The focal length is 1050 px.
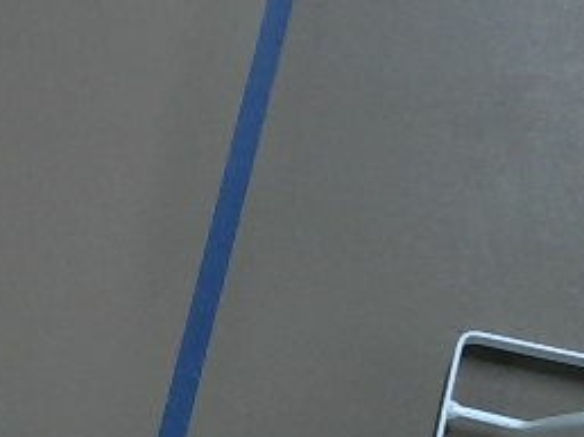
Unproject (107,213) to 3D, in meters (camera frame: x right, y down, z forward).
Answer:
(-0.067, -0.001, 0.384)

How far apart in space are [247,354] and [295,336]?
0.058 ft

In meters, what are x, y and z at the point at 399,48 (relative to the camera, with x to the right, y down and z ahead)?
(0.039, -0.061, 0.391)

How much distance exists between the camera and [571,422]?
0.341 meters

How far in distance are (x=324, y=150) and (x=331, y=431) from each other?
101mm

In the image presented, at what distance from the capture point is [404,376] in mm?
354

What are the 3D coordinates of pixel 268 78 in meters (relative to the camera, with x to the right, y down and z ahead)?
(-0.009, -0.051, 0.393)

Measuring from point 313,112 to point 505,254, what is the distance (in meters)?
0.087

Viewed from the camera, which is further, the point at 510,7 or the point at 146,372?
the point at 510,7

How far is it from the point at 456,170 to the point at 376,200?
3.0cm

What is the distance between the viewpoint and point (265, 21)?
1.313 ft

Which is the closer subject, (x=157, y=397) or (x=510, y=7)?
(x=157, y=397)

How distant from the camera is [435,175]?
0.375m

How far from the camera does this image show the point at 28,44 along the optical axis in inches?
16.10

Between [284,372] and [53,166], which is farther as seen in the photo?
[53,166]

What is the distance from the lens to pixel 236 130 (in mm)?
389

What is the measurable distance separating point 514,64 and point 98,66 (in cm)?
15.4

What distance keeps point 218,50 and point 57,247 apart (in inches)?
3.71

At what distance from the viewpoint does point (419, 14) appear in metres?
0.394

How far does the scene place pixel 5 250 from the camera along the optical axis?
385 mm

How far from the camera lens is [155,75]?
39.9 cm
